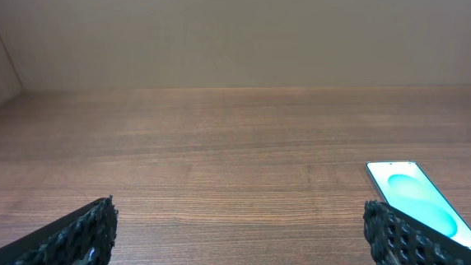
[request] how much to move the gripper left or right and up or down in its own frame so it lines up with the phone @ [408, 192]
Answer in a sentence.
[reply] It's 19.9 cm right and 15.0 cm down in the gripper's frame.
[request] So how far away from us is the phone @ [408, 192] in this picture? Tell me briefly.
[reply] Roughly 32.2 cm.
